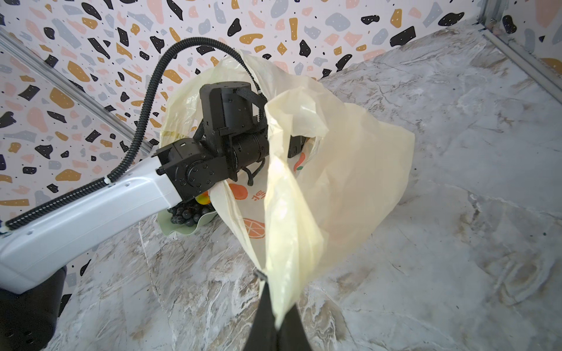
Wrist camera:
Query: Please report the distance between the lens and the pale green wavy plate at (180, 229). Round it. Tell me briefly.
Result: The depth of the pale green wavy plate at (180, 229) is 43 cm.
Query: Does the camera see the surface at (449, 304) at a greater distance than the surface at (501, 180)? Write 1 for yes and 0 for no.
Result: 0
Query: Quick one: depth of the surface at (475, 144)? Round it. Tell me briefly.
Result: The estimated depth of the surface at (475, 144) from the camera is 30 cm.
